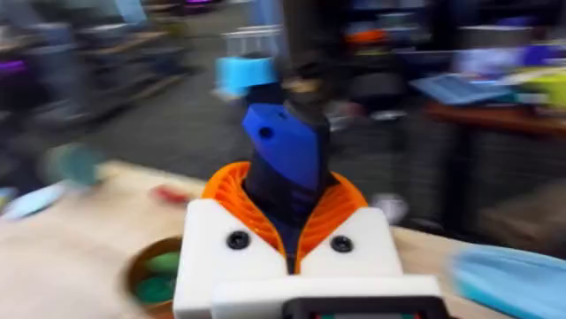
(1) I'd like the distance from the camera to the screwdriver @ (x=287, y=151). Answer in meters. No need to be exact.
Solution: That's 0.16 meters.
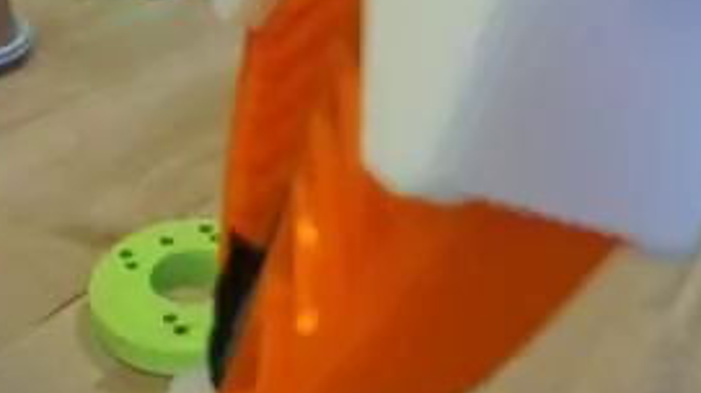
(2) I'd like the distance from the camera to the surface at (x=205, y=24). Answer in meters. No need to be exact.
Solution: That's 0.66 meters.
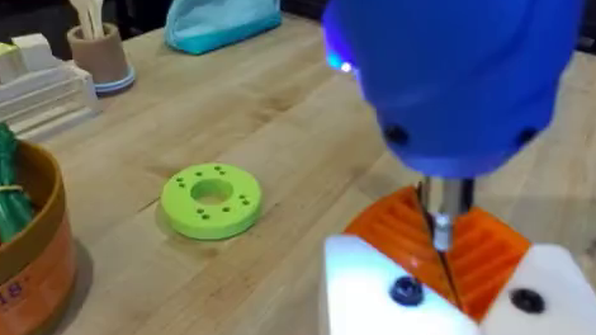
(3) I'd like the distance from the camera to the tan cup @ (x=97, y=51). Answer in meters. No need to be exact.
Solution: That's 0.55 meters.
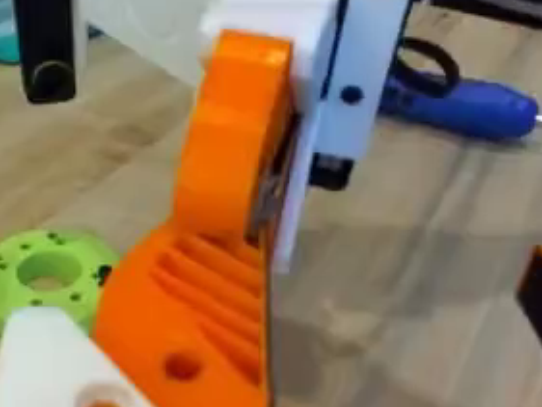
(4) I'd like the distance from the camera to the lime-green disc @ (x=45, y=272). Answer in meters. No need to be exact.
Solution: That's 0.42 meters.
